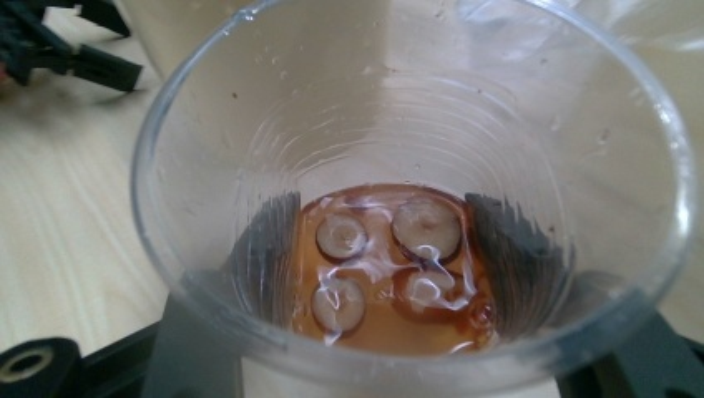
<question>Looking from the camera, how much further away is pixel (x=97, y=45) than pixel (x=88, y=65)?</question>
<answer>2.8 in.</answer>
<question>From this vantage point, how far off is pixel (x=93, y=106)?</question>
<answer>11.1 in.</answer>
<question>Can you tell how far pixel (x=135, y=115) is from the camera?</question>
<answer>10.7 in.</answer>
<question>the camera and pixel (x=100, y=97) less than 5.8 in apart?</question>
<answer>No.</answer>
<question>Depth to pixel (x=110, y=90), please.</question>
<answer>11.5 in.</answer>
